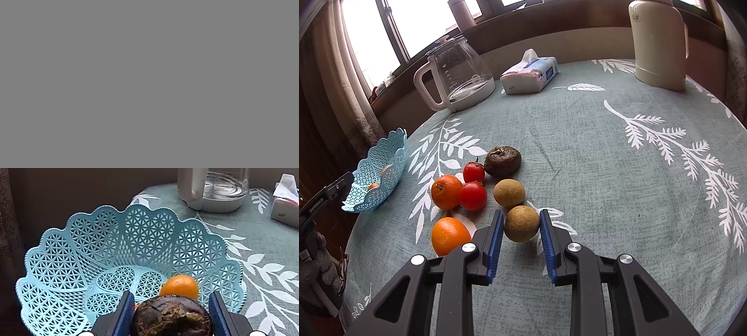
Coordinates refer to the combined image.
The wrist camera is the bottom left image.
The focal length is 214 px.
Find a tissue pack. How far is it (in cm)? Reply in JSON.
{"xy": [292, 207], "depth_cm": 38.3}
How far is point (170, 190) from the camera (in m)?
0.497
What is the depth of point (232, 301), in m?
0.182
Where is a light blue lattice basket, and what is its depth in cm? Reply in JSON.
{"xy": [68, 259], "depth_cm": 23.2}
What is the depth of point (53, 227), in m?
0.771
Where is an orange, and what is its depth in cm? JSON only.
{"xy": [179, 287], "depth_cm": 20.0}
